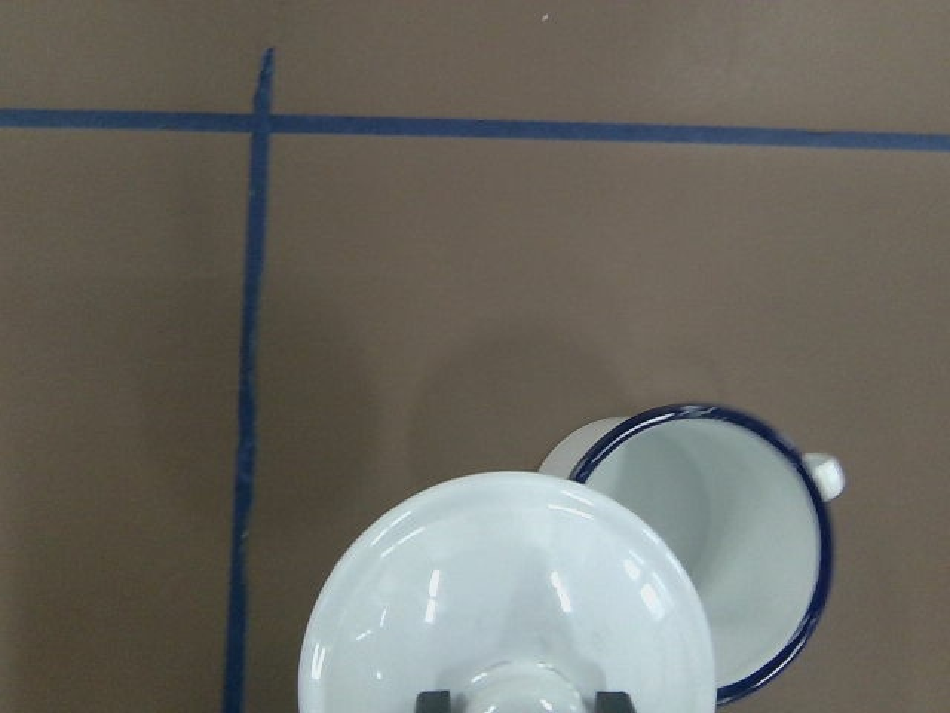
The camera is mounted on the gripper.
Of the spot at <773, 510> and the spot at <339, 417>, the spot at <773, 510> is higher.
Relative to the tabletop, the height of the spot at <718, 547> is 4 cm.
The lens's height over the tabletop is 36 cm.
